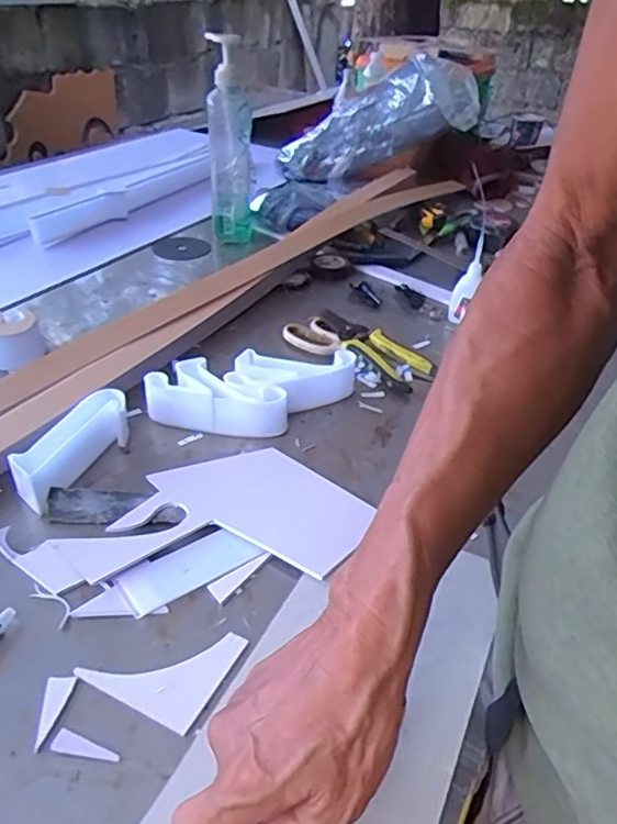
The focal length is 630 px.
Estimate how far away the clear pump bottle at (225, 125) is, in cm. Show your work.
Endpoints: (224, 33), (235, 244)
Actual size ~ 31.5 cm
Size in the image = sqrt((235 - 224)**2 + (244 - 33)**2) = 211 px
Depth = focal length * actual size / size in the image = 630 * 31.5 / 211 = 94.1 cm
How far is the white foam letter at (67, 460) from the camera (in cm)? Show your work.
Endpoints: (16, 490), (126, 408)
Actual size ~ 11.9 cm
Size in the image = sqrt((126 - 16)**2 + (490 - 408)**2) = 137 px
Depth = focal length * actual size / size in the image = 630 * 11.9 / 137 = 54.7 cm
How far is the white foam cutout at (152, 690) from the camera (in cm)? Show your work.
Endpoints: (78, 679), (247, 640)
Actual size ~ 11.2 cm
Size in the image = sqrt((247 - 78)**2 + (679 - 640)**2) = 173 px
Depth = focal length * actual size / size in the image = 630 * 11.2 / 173 = 40.8 cm
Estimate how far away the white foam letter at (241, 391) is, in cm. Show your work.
Endpoints: (144, 391), (353, 391)
Actual size ~ 20.8 cm
Size in the image = 353 - 144 = 209 px
Depth = focal length * actual size / size in the image = 630 * 20.8 / 209 = 62.7 cm
